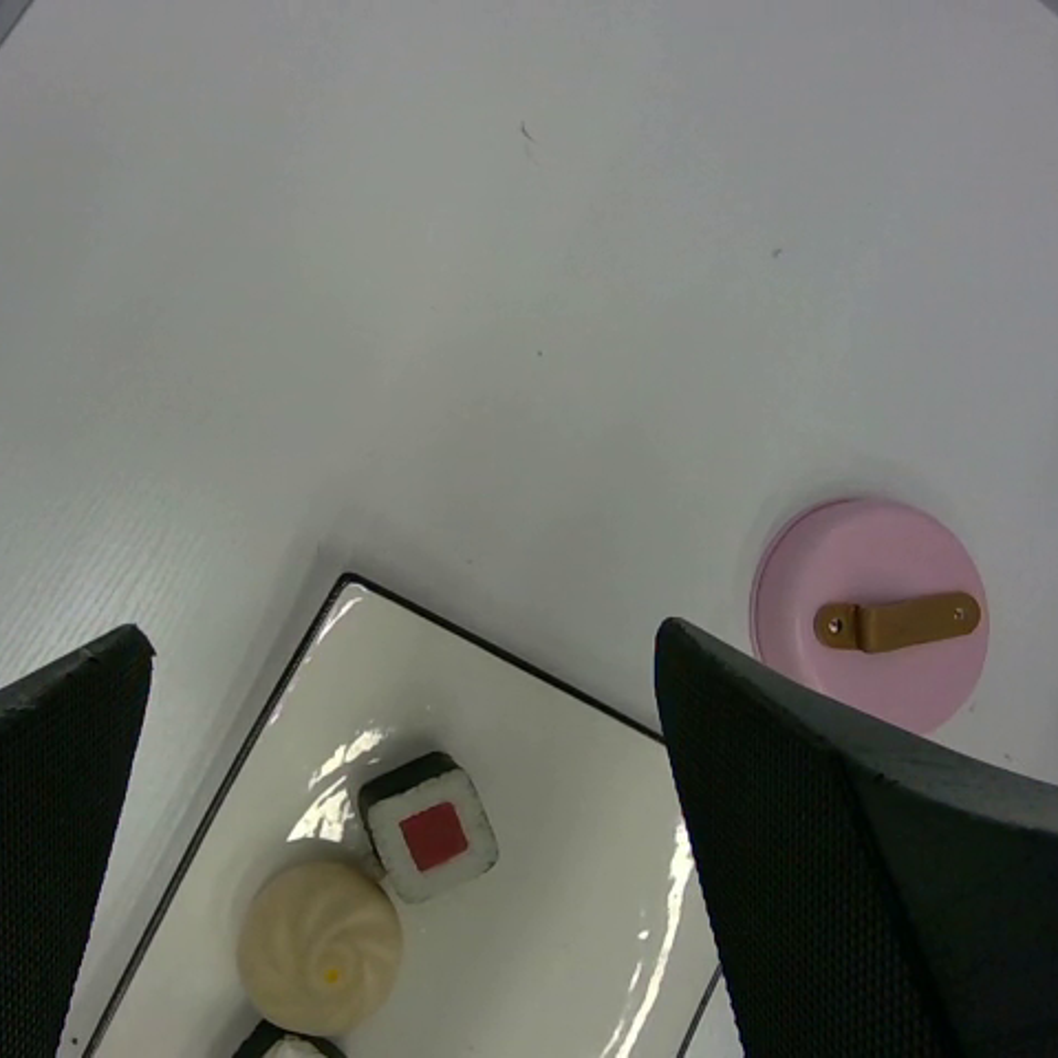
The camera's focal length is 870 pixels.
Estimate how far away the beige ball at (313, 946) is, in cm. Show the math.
Physical size ≈ 5.5 cm
Edge pixels: (246, 924), (395, 974)
Apparent size = sqrt((395 - 246)^2 + (974 - 924)^2) = 157 px
Distance from the camera = focal length * physical size / apparent size = 870 * 5.5 / 157 = 30.5 cm
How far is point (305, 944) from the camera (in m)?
0.29
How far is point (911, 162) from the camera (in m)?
0.42
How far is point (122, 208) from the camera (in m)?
0.34
